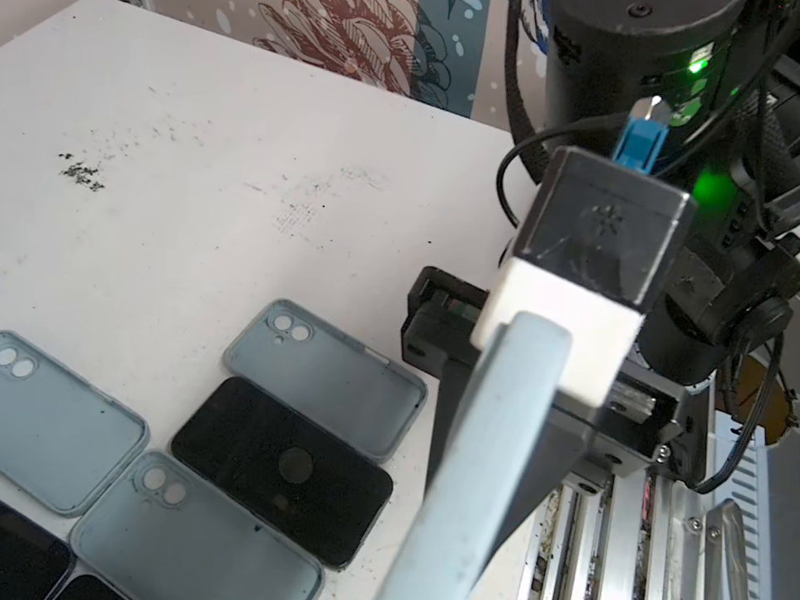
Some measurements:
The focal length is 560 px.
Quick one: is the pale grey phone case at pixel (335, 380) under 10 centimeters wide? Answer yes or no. Yes
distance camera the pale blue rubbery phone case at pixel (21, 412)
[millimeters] 393
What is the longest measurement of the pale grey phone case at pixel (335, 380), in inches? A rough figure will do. 6
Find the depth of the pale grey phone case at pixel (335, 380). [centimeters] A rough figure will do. 44
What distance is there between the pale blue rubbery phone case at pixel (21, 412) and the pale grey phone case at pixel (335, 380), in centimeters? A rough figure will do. 22
